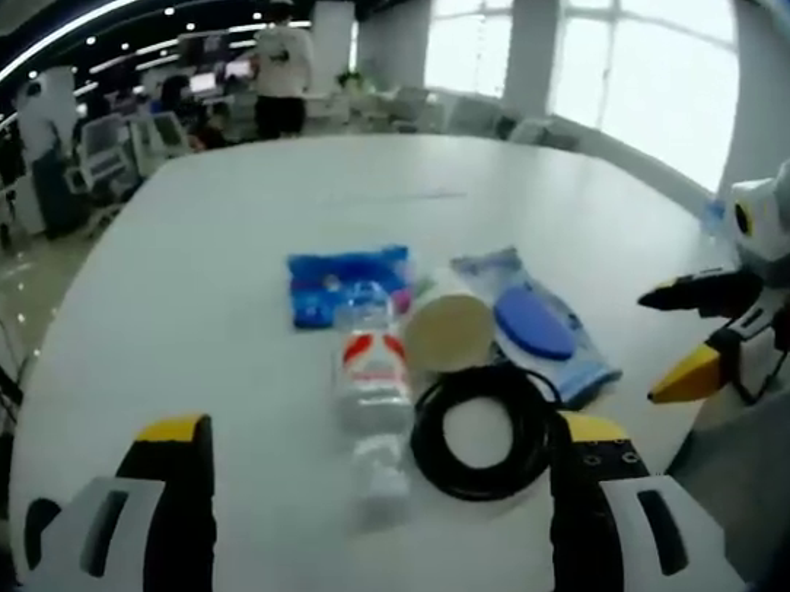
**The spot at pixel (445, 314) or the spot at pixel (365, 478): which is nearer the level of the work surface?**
The spot at pixel (365, 478) is lower.

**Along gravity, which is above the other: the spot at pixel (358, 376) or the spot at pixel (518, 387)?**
The spot at pixel (358, 376) is higher.

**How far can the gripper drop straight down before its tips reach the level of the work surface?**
I'd estimate 97 mm.

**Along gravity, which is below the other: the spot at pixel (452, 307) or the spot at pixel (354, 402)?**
The spot at pixel (354, 402) is lower.

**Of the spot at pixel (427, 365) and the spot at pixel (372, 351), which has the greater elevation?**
It's the spot at pixel (372, 351).

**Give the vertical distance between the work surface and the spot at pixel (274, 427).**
Its height is 0 mm.

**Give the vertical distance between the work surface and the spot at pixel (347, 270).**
It's 22 mm up.

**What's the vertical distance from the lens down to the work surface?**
It's 214 mm up.

